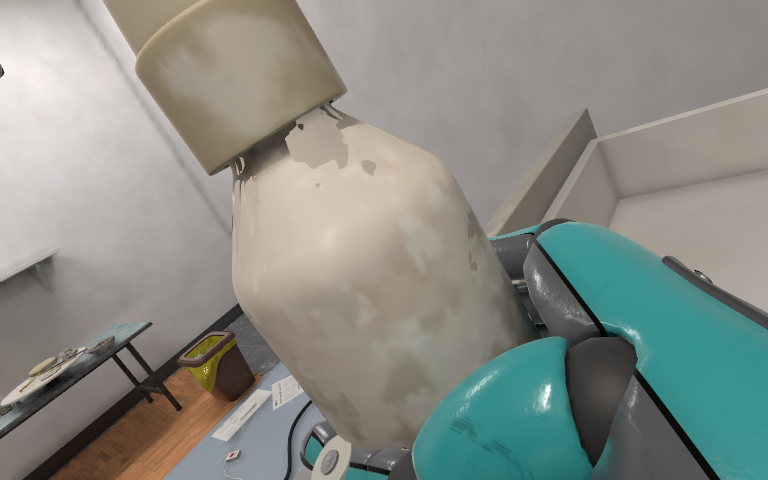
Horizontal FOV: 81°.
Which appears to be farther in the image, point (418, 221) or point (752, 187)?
point (752, 187)

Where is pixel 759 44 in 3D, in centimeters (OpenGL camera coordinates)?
(108.3, 56.4, -128.9)

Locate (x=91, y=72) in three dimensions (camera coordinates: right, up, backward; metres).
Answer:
(-1.952, 1.118, -2.984)

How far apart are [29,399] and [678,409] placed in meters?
2.737

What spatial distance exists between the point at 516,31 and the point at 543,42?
106 mm

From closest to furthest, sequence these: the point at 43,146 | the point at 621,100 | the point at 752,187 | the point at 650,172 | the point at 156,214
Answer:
the point at 752,187
the point at 650,172
the point at 621,100
the point at 43,146
the point at 156,214

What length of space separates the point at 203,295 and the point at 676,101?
305.6cm

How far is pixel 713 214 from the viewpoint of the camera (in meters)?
0.409

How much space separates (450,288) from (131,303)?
11.008ft

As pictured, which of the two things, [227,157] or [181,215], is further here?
[181,215]

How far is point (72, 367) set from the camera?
224.0cm

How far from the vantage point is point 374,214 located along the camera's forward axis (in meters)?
0.065

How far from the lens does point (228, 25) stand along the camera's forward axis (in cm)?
6.3

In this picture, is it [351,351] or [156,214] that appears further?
[156,214]

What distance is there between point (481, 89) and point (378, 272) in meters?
1.886

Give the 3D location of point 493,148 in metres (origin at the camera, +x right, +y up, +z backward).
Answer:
(0.469, 0.392, -1.913)

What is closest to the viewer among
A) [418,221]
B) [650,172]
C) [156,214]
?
[418,221]

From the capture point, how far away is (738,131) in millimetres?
424

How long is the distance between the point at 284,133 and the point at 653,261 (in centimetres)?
5.9

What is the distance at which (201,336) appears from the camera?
323.4 centimetres

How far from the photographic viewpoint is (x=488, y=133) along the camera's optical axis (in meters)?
1.889

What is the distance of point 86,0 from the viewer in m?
2.926

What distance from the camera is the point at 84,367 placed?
2.118 m
